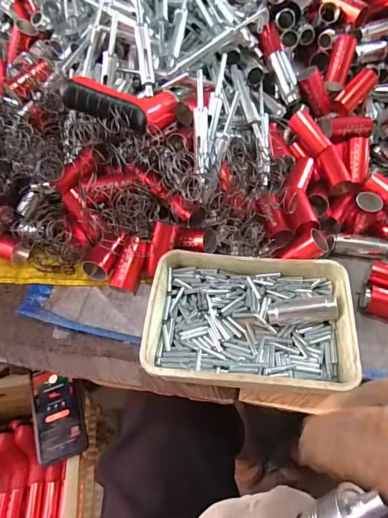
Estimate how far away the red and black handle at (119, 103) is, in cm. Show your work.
Endpoints: (61, 97), (176, 115)
Real size ≈ 14.0 cm
Size in pixels = √((176 - 61)² + (115 - 97)²) = 116 px
Focal length ≈ 370 px
Depth = focal length × real size / size in pixels = 370 × 14.0 / 116 = 44.7 cm
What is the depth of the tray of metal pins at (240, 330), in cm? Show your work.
Endpoints: (145, 316), (357, 330)
Real size ≈ 21.8 cm
Size in pixels = √((357 - 145)² + (330 - 316)²) = 212 px
Depth = focal length × real size / size in pixels = 370 × 21.8 / 212 = 38.0 cm
